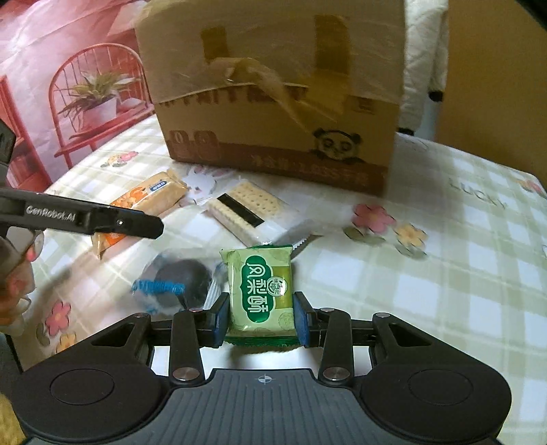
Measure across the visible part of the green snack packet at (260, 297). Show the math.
Physical size ≈ 3.2 cm
Edges: (230, 299), (292, 296)
Size in the image = √((292 - 230)² + (299 - 296)²) = 62 px
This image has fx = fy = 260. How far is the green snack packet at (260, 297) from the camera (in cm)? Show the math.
Distance = focal length · physical size / size in the image = 260 · 3.2 / 62 = 13.4 cm
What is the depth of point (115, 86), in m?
0.74
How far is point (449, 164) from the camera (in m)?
0.28
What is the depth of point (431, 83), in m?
0.52
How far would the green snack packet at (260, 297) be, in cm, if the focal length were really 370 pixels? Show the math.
Distance = focal length · physical size / size in the image = 370 · 3.2 / 62 = 19.1 cm
